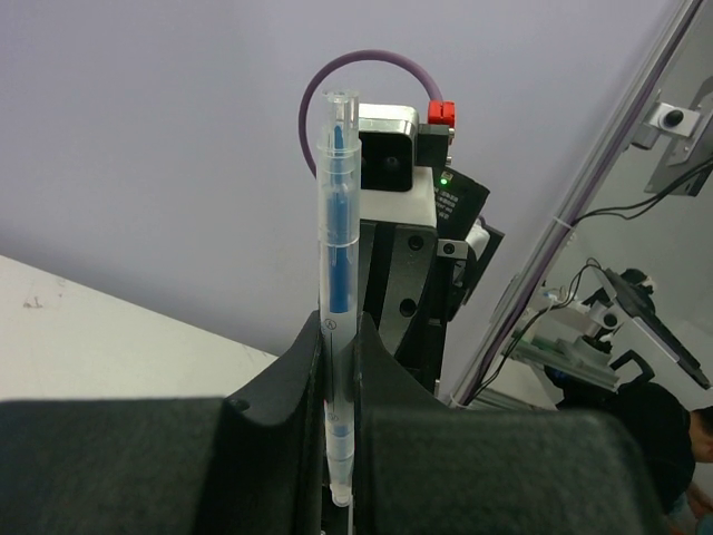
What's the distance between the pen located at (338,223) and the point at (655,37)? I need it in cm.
Close to 76.9 centimetres.
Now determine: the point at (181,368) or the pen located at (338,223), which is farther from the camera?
The farther one is the point at (181,368).
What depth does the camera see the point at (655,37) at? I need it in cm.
Its depth is about 64.2 centimetres.
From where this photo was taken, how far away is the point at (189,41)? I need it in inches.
About 26.0 inches.
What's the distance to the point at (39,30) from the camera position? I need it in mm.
663 millimetres from the camera.
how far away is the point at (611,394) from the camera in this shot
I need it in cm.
It's about 140.2 centimetres away.
